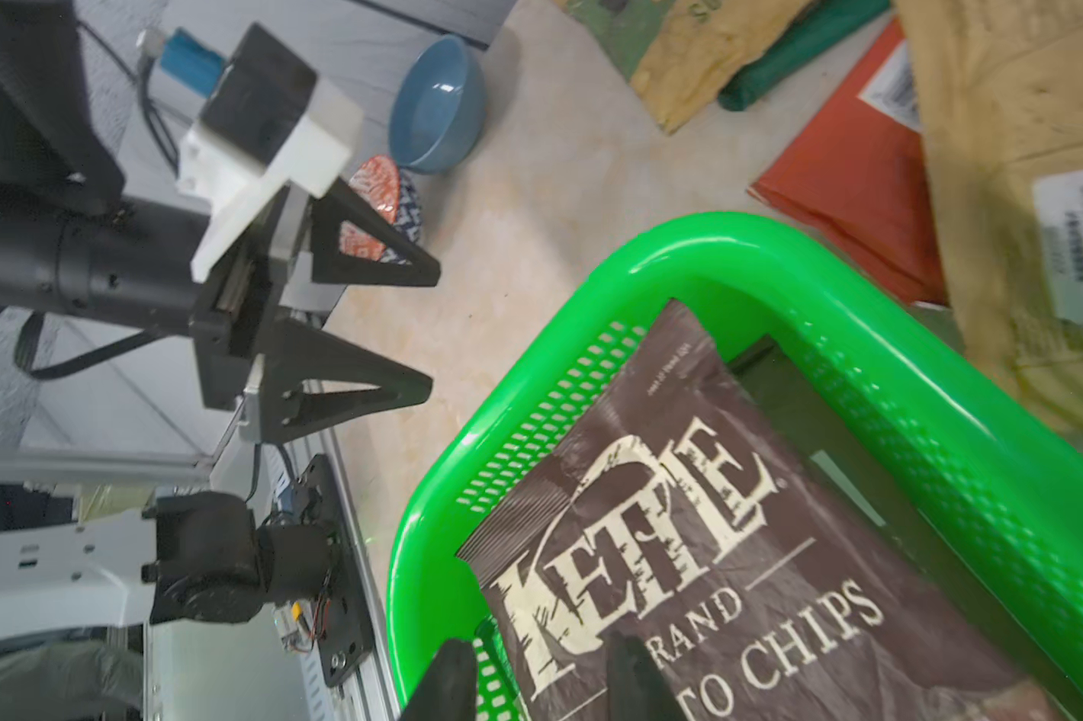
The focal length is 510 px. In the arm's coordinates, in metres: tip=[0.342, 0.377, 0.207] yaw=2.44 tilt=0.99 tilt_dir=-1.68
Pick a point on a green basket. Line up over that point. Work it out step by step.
Green basket: at (1022, 494)
Going straight down, the gripper lands at: (762, 593)
Offset right in the picture ~ 0.073 m
Offset up in the picture ~ 0.028 m
Picture right, in the arm's axes = (cos(yaw), sin(yaw)) = (cos(2.44), sin(2.44)) = (-0.764, 0.645)
Picture up, in the arm's axes = (-sin(yaw), cos(yaw)) = (-0.645, -0.764)
Move = offset right * picture right + offset up * picture up = 0.073 * (-0.764, 0.645) + 0.028 * (-0.645, -0.764) = (-0.074, 0.026) m
Goal = tip + move = (0.342, 0.377) + (-0.074, 0.026) = (0.268, 0.403) m
Length of the move = sqrt((-0.074)**2 + 0.026**2) = 0.078 m
Already lined up (within 0.02 m)? 0.078 >= 0.02, so no
